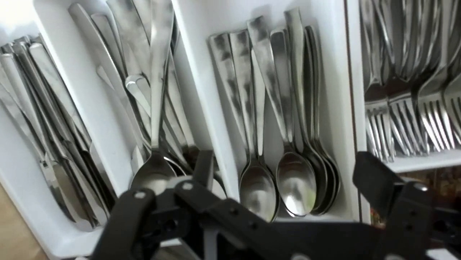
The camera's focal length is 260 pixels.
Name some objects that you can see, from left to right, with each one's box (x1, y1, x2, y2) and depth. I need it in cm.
white cutlery tray: [0, 0, 365, 259], 24.4 cm
silver metal spoon: [131, 0, 175, 195], 28.5 cm
silver metal spoon: [229, 29, 277, 222], 27.3 cm
silver metal spoon: [247, 16, 316, 216], 26.5 cm
silver metal spoon: [284, 8, 329, 210], 24.1 cm
silver metal fork: [360, 0, 394, 161], 23.8 cm
silver metal fork: [417, 0, 454, 152], 23.7 cm

